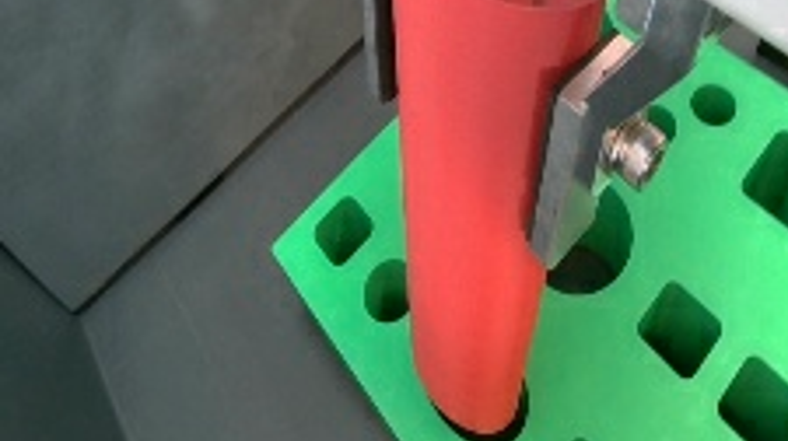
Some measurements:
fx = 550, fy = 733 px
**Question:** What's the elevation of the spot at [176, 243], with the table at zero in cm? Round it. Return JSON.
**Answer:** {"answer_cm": 0}

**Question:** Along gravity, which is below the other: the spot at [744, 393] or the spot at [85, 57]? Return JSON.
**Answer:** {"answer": "spot at [744, 393]"}

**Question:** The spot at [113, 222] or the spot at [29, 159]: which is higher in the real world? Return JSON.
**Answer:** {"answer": "spot at [29, 159]"}

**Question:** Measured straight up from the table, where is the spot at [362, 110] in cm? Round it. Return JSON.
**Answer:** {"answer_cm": 0}

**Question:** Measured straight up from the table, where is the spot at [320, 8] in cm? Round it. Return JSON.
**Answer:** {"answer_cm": 3}

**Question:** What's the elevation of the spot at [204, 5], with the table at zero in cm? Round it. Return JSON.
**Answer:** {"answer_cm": 6}

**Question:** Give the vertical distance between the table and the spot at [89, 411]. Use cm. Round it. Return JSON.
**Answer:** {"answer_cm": 2}

